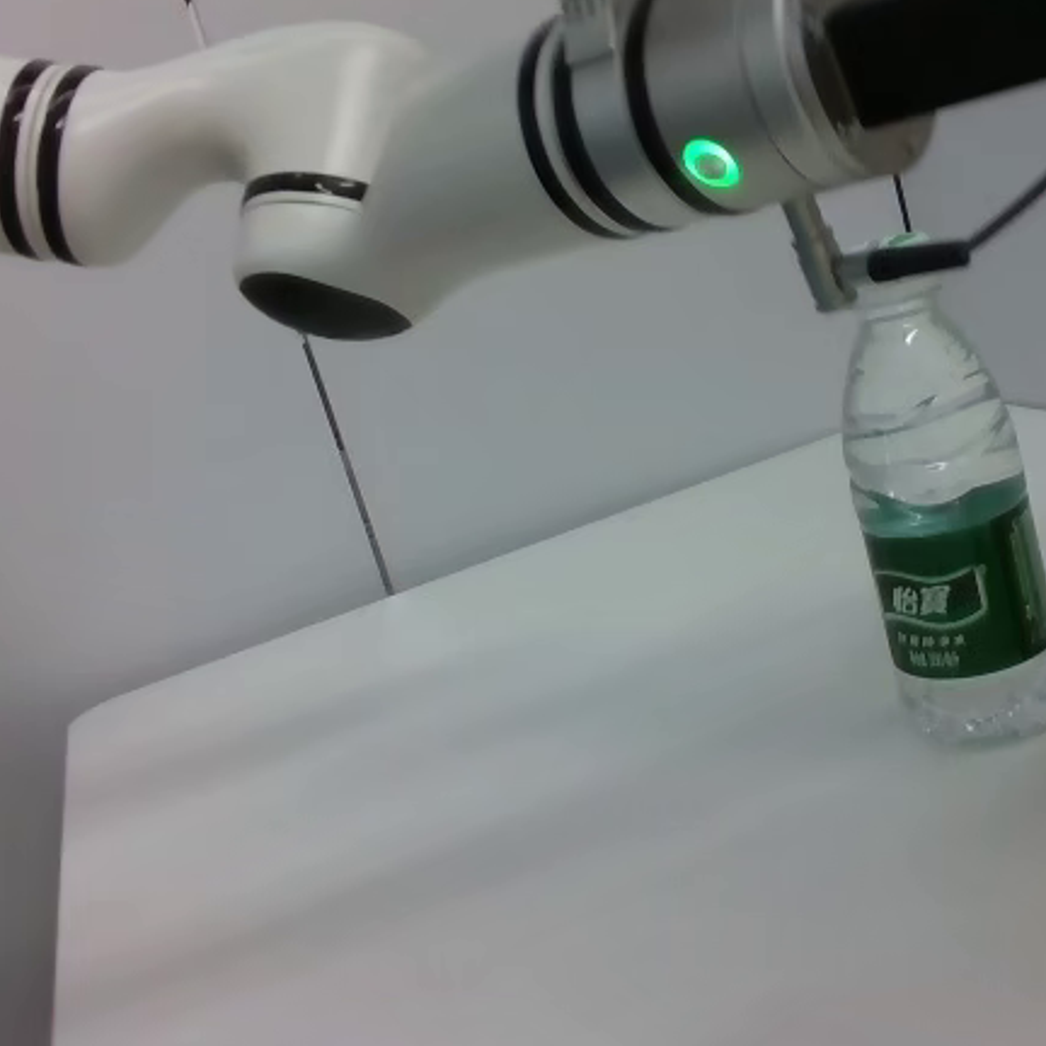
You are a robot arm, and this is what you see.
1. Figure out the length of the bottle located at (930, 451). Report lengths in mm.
163
